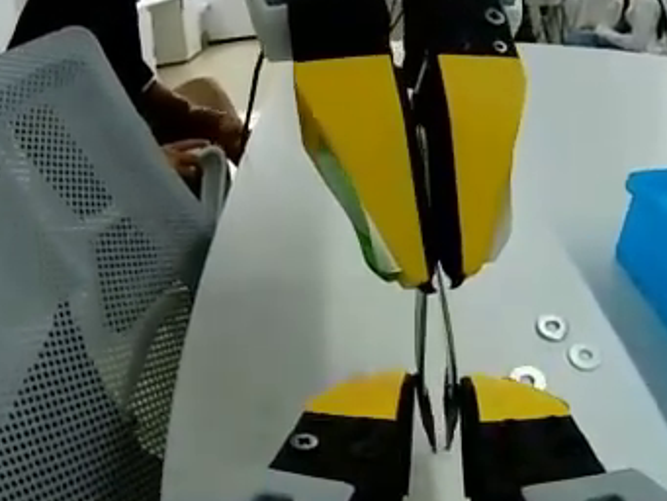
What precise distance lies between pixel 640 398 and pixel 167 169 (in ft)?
0.931

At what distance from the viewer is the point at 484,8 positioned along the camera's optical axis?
8.3cm

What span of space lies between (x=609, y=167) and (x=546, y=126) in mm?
86

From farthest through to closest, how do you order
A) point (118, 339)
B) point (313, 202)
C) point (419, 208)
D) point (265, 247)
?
point (313, 202) > point (265, 247) > point (118, 339) > point (419, 208)

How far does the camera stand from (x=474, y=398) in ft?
0.316

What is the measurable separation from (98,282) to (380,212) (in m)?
0.179

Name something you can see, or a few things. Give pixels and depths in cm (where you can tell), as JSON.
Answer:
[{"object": "washers", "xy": [552, 329], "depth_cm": 17.4}, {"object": "desk", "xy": [282, 357], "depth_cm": 18.4}, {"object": "tweezers", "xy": [421, 357]}]

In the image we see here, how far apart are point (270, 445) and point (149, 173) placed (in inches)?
6.61

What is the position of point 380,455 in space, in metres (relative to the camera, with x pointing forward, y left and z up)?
(0.073, -0.007, -0.040)

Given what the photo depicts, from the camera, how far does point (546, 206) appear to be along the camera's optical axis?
0.246m

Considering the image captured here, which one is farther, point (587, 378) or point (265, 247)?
point (265, 247)

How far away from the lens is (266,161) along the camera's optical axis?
327 mm

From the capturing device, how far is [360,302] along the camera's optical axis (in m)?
0.205

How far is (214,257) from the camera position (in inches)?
9.55

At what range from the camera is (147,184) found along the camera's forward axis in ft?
0.761

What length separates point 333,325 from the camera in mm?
196

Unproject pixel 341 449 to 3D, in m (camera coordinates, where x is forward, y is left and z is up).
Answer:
(0.075, 0.001, -0.039)

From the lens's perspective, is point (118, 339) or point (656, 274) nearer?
point (656, 274)
